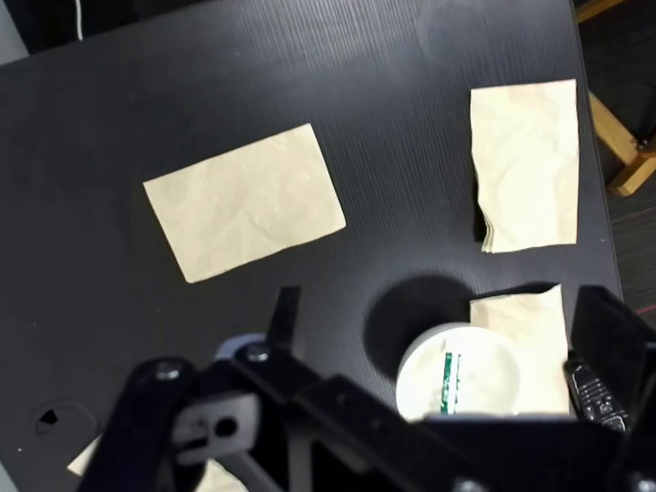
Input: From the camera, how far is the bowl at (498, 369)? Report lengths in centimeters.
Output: 50
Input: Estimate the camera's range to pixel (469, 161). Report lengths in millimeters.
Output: 485
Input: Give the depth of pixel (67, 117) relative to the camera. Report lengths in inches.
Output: 18
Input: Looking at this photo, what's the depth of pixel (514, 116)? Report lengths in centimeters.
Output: 48
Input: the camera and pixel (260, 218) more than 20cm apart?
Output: Yes
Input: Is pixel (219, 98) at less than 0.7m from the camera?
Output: Yes
